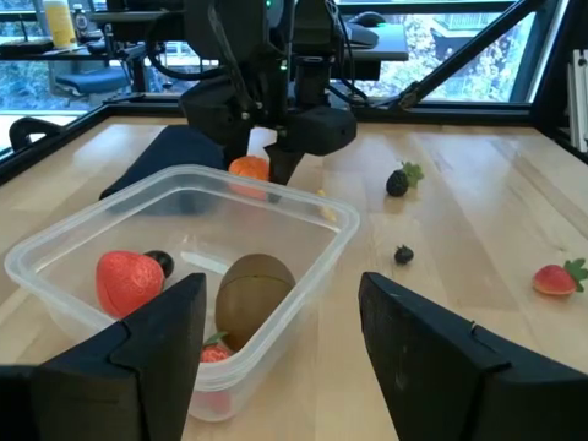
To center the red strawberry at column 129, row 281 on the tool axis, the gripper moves 0.088 m left and 0.065 m down.
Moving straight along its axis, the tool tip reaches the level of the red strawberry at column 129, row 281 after 0.128 m.
